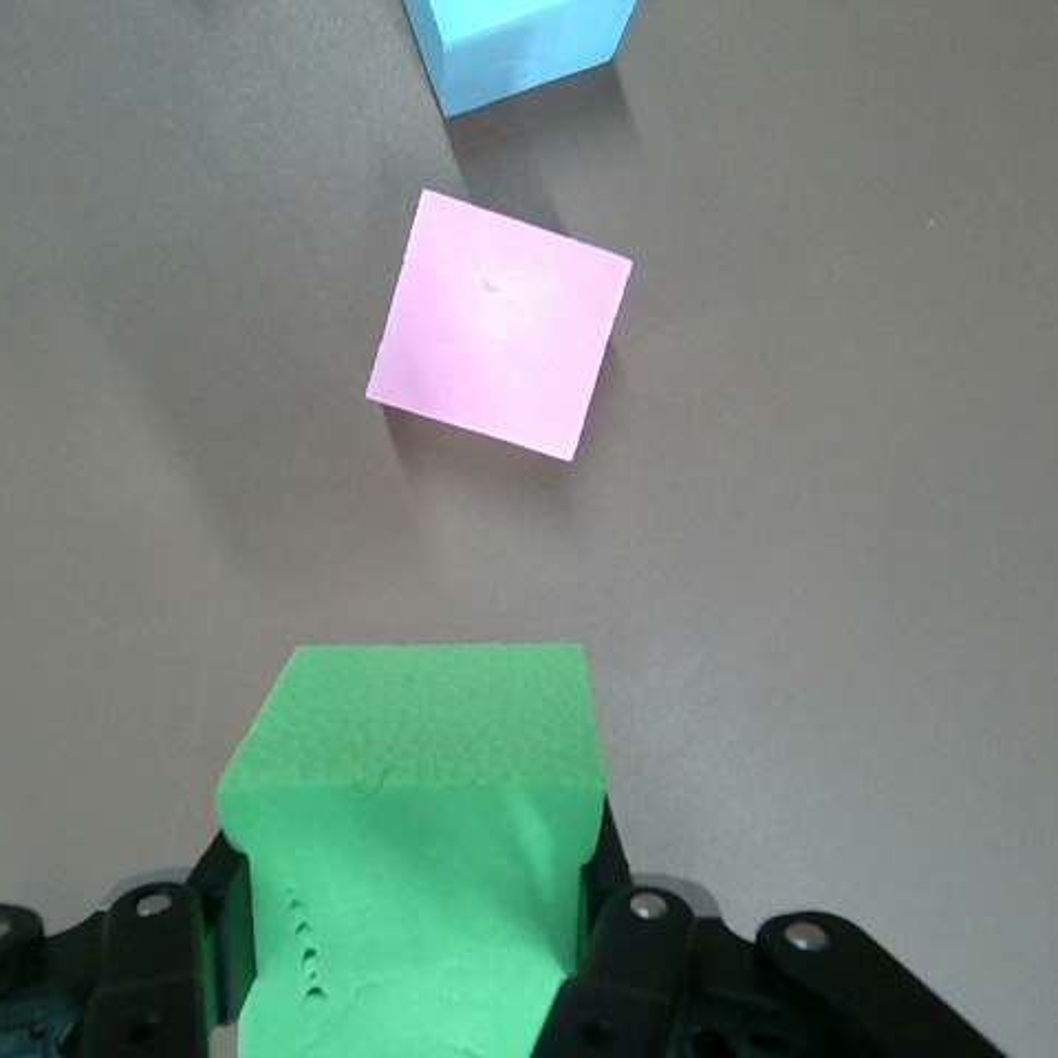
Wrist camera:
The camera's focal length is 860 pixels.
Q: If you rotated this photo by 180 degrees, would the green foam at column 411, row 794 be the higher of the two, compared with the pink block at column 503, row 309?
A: Yes.
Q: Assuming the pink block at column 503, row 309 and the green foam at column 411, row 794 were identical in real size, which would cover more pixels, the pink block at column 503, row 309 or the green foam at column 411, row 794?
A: The green foam.
